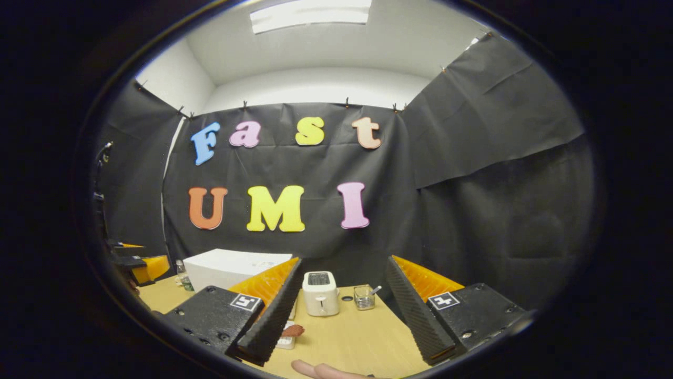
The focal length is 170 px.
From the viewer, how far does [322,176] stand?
1028 millimetres

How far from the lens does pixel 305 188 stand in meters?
1.005

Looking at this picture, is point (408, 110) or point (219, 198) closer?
point (219, 198)

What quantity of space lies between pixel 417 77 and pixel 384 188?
2541 mm

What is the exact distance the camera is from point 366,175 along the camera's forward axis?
3.412 ft

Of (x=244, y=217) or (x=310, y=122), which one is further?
(x=310, y=122)

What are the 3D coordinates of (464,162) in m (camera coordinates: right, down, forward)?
(0.597, -0.166, 0.638)

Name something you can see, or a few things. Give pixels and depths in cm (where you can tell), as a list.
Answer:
- small white tray (286, 342)
- toaster (320, 293): 49.5 cm
- small wire holder (364, 297)

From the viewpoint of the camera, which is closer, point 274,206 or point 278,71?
point 274,206

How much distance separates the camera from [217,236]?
0.816 m

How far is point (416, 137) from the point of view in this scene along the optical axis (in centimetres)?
102.9

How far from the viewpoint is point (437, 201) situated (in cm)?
83.7

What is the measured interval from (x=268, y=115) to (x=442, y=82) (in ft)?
3.983

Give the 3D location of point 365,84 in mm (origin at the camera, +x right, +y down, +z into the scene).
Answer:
(325, -1550, 1704)

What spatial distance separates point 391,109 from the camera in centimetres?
122.5

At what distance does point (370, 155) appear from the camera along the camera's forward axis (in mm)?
1087

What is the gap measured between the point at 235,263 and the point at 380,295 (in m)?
0.874

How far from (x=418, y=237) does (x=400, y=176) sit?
0.466 meters
